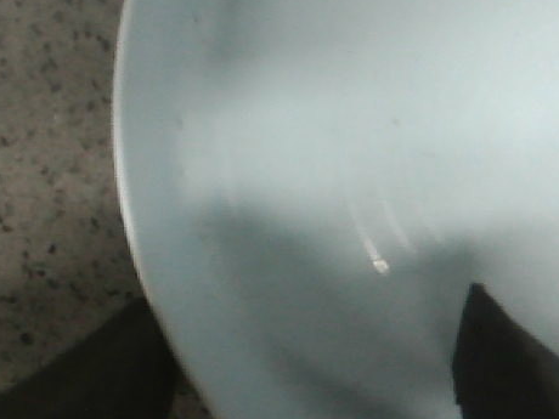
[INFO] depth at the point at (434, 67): 122mm
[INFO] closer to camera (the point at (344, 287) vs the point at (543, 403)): the point at (543, 403)
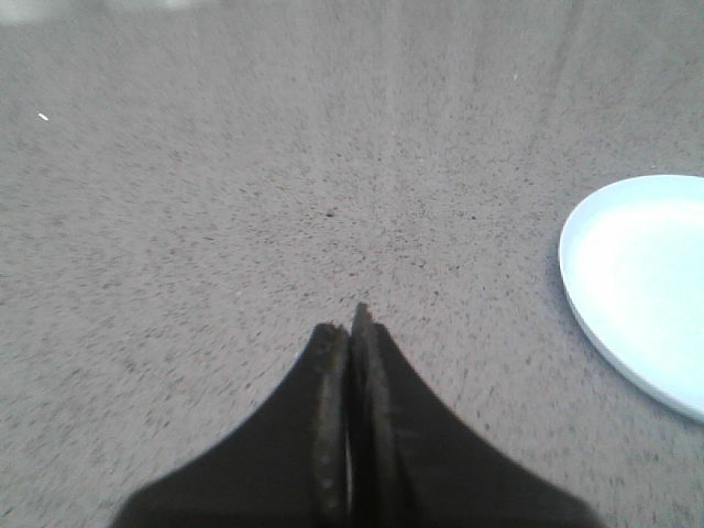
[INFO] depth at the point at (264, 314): 314mm
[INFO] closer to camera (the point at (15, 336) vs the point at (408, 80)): the point at (15, 336)
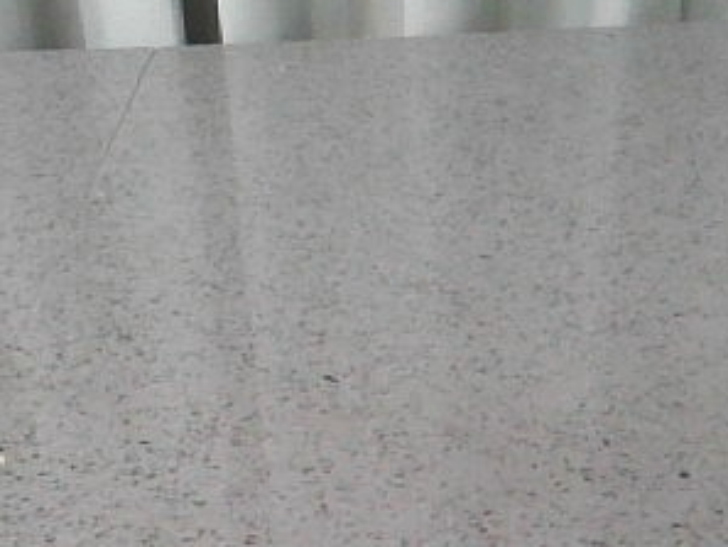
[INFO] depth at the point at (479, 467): 389mm
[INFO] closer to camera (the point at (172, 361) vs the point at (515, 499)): the point at (515, 499)
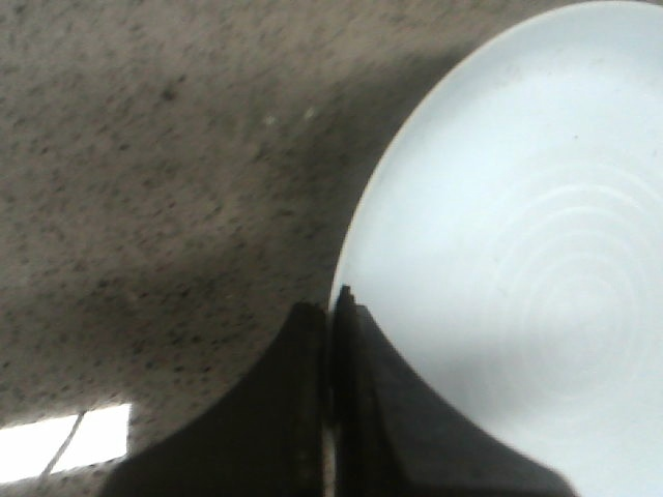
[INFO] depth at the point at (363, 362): 92mm
